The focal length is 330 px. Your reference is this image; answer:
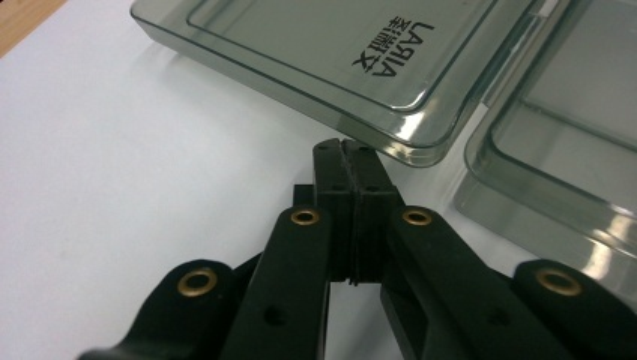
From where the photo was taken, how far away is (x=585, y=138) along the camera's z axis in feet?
0.34

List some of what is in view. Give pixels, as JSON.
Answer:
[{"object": "flat-lying lid", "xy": [331, 62]}]

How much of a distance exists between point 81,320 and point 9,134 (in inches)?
4.06

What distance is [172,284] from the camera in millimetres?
60

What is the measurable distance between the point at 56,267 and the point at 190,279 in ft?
0.30

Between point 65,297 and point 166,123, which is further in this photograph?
point 166,123

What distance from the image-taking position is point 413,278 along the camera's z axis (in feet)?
0.21

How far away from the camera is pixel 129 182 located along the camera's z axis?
0.13 meters

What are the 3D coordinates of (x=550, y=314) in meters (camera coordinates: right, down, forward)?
(0.038, 0.022, 0.053)

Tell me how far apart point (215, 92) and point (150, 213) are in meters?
0.06

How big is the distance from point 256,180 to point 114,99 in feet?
0.28

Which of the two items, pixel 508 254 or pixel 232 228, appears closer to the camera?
pixel 508 254

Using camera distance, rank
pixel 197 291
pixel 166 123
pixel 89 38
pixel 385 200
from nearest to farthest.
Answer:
pixel 197 291 < pixel 385 200 < pixel 166 123 < pixel 89 38

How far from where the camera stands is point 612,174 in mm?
97

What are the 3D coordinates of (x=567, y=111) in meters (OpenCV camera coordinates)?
(0.081, -0.022, 0.105)

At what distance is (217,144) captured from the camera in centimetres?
12.8

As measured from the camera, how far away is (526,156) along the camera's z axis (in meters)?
0.10

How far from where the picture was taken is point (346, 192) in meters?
0.08
